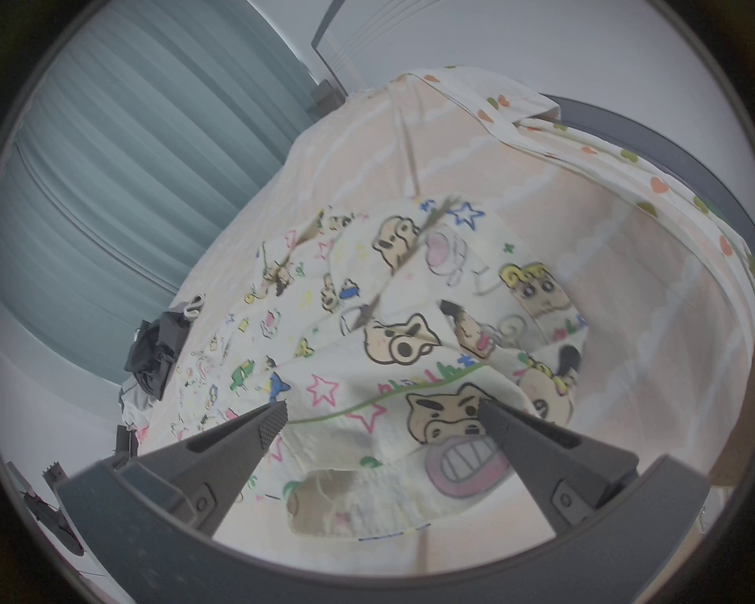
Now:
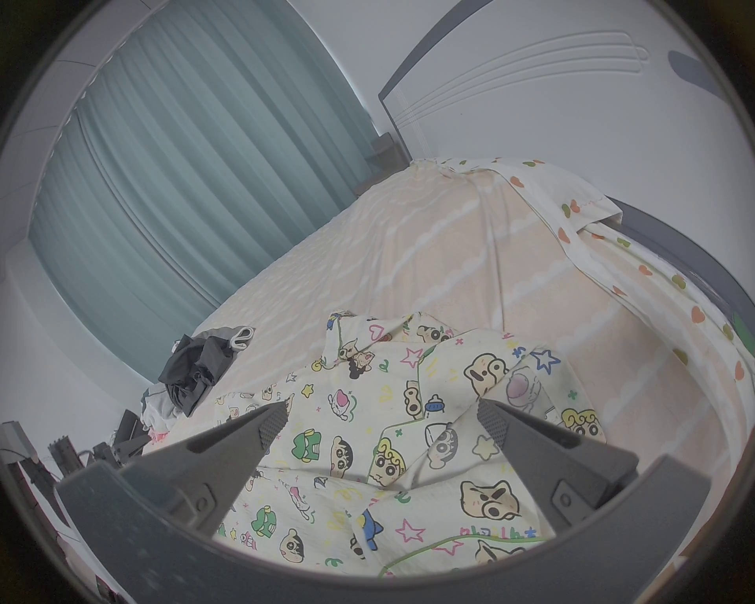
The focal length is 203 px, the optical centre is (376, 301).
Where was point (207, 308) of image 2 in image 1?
[168, 297]
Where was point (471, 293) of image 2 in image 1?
[383, 177]
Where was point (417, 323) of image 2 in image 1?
[328, 216]
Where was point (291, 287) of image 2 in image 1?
[236, 244]
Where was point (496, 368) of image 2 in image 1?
[404, 229]
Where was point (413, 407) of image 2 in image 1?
[329, 301]
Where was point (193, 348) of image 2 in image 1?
[151, 329]
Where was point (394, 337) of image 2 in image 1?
[309, 239]
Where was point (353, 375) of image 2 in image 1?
[278, 293]
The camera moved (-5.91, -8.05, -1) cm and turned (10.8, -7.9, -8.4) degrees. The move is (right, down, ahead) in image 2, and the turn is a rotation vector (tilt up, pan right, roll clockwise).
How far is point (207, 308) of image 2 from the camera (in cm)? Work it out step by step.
In image 1: (168, 297)
Lens distortion: too large to triangulate
Depth by eye ≈ 138.1 cm
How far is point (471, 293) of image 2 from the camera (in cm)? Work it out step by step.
In image 1: (383, 177)
Lens distortion: too large to triangulate
Depth by eye ≈ 22.8 cm
